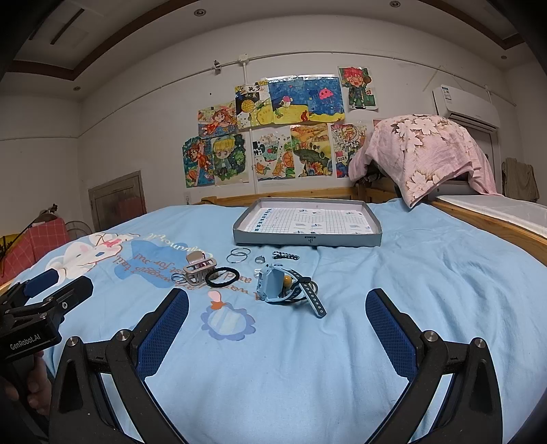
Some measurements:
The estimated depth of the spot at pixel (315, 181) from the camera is 137.7 cm.
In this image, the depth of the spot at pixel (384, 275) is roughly 26.9 cm.
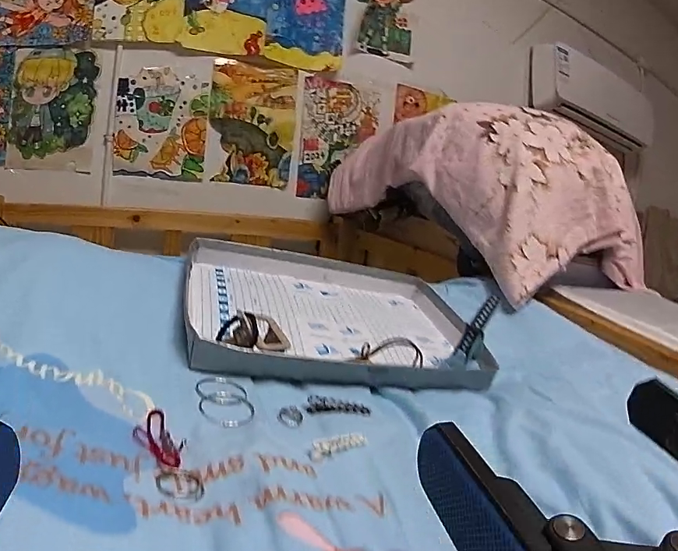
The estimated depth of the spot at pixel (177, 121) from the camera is 124.6 cm.
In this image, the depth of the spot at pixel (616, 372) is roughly 51.6 cm.
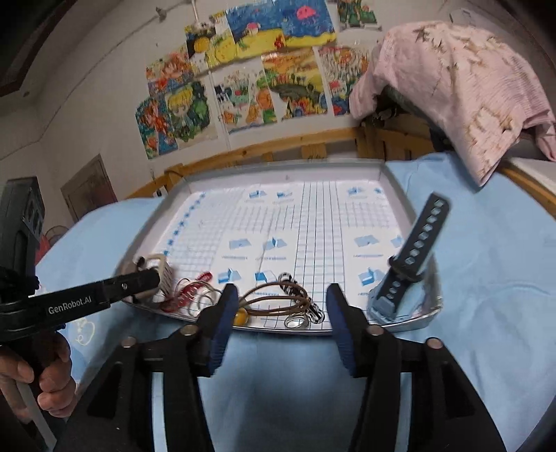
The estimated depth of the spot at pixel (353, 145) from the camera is 93.6 cm.
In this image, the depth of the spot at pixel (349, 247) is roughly 21.7 cm.
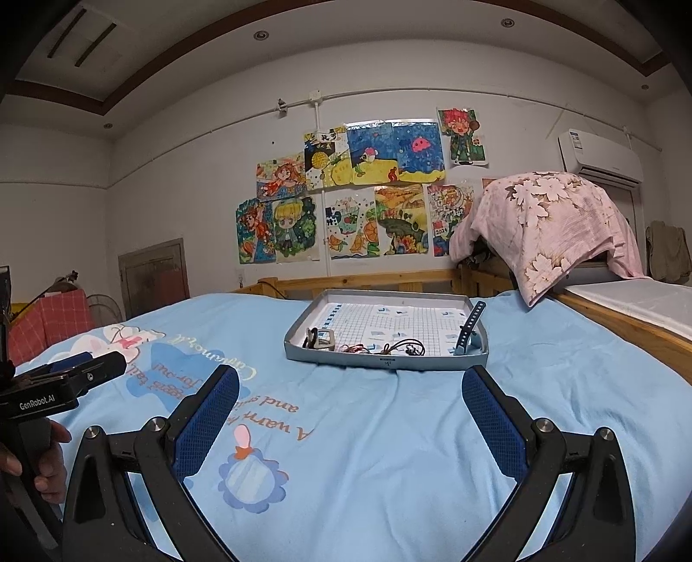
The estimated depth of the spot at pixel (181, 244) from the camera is 156.5 cm.
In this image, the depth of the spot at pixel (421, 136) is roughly 121.7 cm.
